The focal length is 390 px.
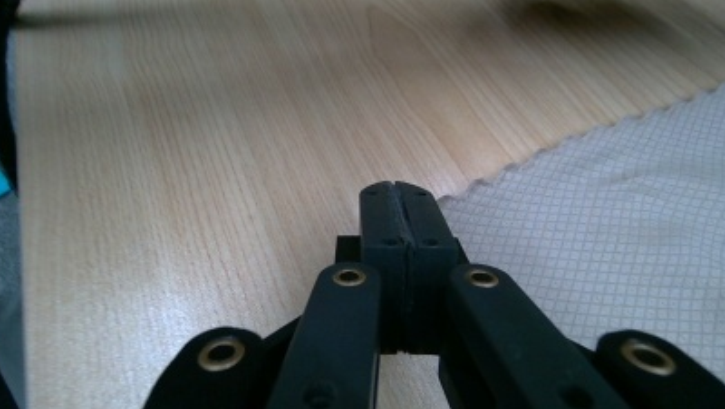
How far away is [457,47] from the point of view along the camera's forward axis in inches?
6.56

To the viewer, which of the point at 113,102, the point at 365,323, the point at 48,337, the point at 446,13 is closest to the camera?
the point at 365,323

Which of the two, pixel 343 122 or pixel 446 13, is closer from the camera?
pixel 343 122

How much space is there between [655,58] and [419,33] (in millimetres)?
108

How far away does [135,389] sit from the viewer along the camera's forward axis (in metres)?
0.092

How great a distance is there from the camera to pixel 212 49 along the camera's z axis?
15.1 centimetres

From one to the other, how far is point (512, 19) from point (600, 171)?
8.6cm

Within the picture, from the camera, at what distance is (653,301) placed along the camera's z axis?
10.3 cm

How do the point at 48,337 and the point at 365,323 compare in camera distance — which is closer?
the point at 365,323

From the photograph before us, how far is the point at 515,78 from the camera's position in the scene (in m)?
0.160

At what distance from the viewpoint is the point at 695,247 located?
0.418 feet

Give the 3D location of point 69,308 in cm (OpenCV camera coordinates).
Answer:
(-7.5, 2.7, 10.0)

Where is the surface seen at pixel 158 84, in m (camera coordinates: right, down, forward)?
(-0.073, -0.043, 0.140)

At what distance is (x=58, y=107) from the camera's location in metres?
0.130

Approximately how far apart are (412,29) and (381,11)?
0.017 metres

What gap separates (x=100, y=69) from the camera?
141 mm

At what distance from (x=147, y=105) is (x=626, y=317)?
15.8 cm

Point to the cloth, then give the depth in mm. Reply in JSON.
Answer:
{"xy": [631, 248], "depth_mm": 125}
